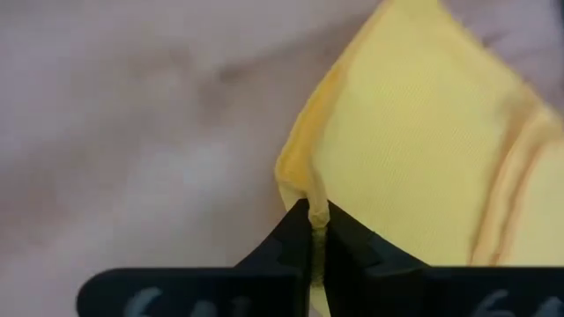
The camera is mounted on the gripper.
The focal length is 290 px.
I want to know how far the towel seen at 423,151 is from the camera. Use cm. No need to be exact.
17
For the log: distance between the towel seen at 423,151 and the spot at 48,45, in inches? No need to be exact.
8
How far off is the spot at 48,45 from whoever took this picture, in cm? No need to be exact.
13
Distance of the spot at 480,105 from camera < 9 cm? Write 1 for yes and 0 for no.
0
